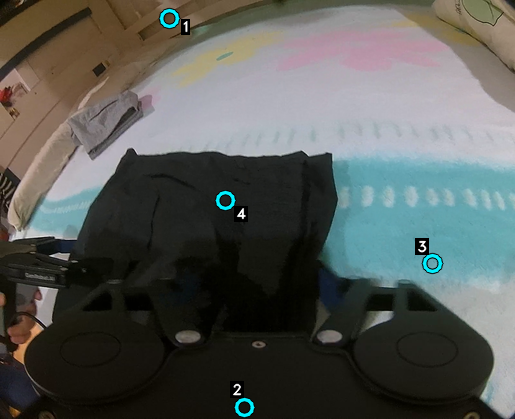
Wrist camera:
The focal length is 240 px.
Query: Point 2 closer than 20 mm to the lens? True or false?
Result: False.
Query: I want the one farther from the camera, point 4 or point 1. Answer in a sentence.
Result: Point 1 is the farther one.
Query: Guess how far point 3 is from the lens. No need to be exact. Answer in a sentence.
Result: It's 122 mm away.
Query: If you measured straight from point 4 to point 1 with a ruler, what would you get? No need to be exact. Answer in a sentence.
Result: They're about 1347 mm apart.
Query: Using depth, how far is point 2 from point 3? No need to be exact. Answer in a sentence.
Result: It comes to 142 mm.
